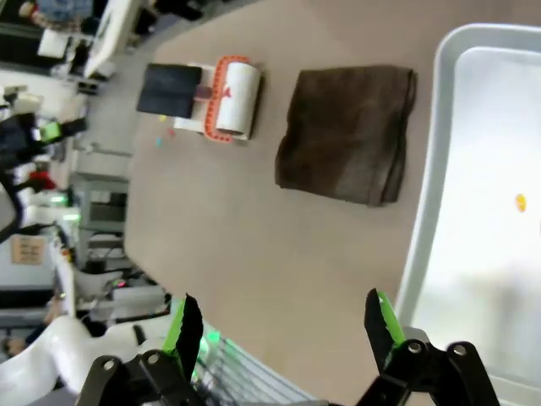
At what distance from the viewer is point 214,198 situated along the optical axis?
1.714 feet

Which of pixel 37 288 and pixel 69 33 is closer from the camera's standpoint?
pixel 69 33

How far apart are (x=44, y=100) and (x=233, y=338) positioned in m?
5.559

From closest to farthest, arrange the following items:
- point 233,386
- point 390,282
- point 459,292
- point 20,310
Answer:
point 459,292 → point 390,282 → point 233,386 → point 20,310

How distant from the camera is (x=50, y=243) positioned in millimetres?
2380

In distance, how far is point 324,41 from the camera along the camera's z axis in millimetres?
379

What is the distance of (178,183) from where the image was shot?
610 millimetres

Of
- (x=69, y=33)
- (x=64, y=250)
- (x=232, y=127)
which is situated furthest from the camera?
(x=69, y=33)

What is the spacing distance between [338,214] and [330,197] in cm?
2.2

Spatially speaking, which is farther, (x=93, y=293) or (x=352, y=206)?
(x=93, y=293)

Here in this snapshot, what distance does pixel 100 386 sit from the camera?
0.076 metres

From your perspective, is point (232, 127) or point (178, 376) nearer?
point (178, 376)

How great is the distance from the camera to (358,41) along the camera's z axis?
13.48 inches

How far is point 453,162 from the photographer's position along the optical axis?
26.3cm

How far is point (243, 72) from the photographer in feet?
1.384

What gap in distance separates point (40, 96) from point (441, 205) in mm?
5780

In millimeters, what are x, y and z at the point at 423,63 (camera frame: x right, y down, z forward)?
(168, -162, 286)

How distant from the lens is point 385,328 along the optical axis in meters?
0.112

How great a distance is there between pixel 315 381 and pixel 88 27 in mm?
4276

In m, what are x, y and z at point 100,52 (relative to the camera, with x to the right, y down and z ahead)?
(-0.922, -0.851, 1.336)

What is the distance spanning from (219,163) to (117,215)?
83.88 inches

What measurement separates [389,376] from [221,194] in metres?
0.448

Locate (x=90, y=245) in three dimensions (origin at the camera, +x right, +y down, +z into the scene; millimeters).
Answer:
(-1250, 250, 1874)
